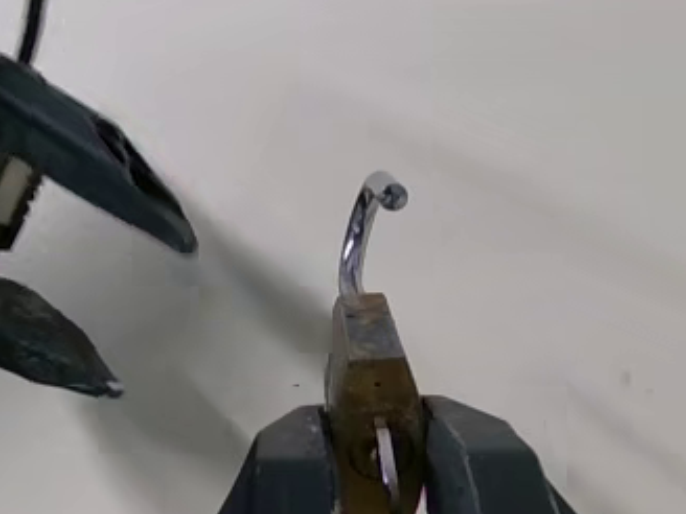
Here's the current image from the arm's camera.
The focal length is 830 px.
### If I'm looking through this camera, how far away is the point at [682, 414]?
155 millimetres from the camera.

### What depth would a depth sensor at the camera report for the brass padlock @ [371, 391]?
Approximately 94 millimetres.

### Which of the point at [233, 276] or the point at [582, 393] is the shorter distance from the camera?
Looks like the point at [582, 393].

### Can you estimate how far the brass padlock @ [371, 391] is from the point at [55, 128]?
Looks like 107 millimetres.

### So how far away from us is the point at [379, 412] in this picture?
93 millimetres, roughly.

